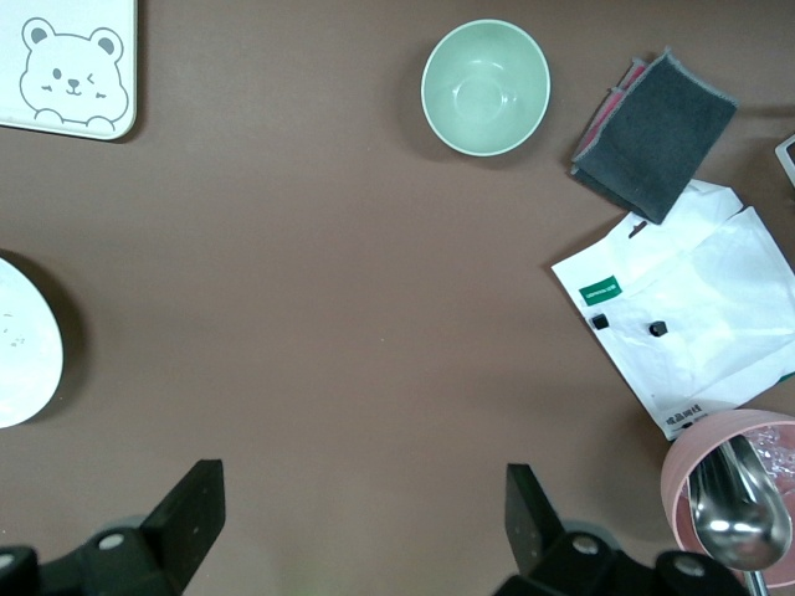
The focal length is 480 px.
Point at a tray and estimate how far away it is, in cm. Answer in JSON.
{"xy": [67, 65], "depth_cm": 50.3}
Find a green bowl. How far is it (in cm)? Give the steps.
Position in the image: (487, 86)
Edges: (421, 88), (549, 88)
Size in the image = 549 - 421 = 128 px
Physical size: about 12.1 cm
Distance from the camera = focal length * physical size / size in the image = 480 * 12.1 / 128 = 45.4 cm
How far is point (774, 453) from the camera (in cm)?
53.9
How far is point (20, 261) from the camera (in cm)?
55.8
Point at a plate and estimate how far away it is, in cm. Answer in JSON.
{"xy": [31, 347], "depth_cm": 56.9}
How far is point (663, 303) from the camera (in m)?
0.538
